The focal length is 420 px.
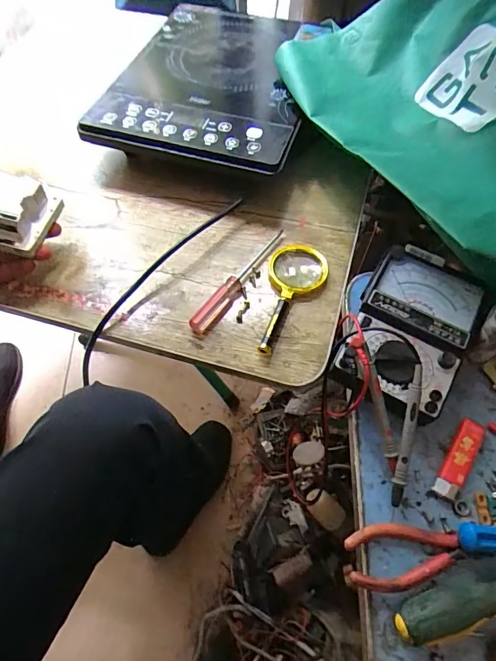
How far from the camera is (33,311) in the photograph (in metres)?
0.48

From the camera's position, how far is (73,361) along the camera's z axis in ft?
3.22

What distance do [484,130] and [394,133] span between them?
104 millimetres

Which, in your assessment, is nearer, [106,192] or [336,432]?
[106,192]

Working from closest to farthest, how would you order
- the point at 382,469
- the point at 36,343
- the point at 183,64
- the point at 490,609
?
the point at 490,609, the point at 382,469, the point at 183,64, the point at 36,343

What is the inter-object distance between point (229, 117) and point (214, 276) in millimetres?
218

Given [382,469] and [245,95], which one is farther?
[245,95]

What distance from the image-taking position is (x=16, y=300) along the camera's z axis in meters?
0.48

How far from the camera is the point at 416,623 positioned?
32.4cm

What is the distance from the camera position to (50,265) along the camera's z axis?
0.50 meters

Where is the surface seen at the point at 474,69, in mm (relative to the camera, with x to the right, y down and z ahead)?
(280, -323, 520)

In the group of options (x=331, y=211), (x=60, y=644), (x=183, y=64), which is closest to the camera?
(x=331, y=211)

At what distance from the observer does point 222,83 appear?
1.955ft

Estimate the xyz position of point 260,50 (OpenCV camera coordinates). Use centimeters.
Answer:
(2.0, -45.1, 67.7)

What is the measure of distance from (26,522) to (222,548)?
505mm

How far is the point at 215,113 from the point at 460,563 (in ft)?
1.89

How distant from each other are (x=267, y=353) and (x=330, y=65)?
430 mm

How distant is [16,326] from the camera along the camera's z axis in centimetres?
95.9

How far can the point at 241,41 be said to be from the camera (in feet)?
2.18

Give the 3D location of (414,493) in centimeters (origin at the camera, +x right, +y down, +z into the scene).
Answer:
(15.6, 15.2, 39.3)

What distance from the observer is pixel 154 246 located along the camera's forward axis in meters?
0.52

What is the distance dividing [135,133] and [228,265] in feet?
0.67

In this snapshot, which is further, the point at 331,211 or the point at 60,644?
the point at 60,644
